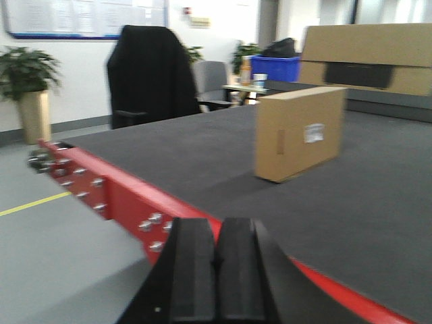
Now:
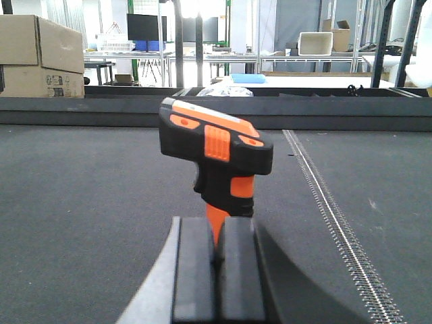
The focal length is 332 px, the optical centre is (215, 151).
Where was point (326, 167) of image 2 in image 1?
[406, 151]
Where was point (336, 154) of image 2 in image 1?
[415, 142]
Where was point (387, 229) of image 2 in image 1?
out of view
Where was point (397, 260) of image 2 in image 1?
out of view
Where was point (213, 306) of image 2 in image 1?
on the gripper
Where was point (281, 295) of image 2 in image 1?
on the gripper
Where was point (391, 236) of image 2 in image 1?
out of view
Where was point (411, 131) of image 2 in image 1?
out of view
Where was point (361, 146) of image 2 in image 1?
out of view
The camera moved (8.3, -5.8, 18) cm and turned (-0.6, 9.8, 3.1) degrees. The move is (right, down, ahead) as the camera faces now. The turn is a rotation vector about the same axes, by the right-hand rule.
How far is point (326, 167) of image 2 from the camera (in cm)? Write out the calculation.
In image 1: (406, 151)
Lens distortion: small
Without the rotation = (406, 151) rotated by (0.6, -9.8, -3.1) degrees = (336, 140)
Disparity in y = 140 - 167 = -27 px
Pixels from centre = 140 - 151 = -11 px
Depth = (focal length · move down - pixels from centre · move ahead) / disparity = (332 · (-5.8) - (-11) · 18) / (-27) = (-1925.6 - (-198)) / (-27) = -1727.6 / (-27) = 64.0 cm
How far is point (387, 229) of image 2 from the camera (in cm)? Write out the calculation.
In image 1: out of view, so can't triangulate
Depth ≈ 43.7 cm
